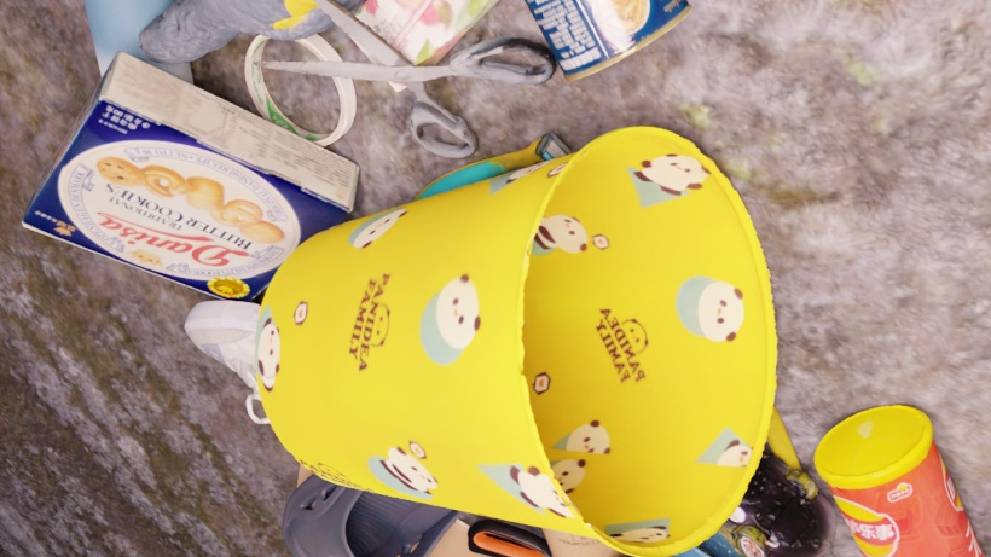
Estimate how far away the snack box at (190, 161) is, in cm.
79.9
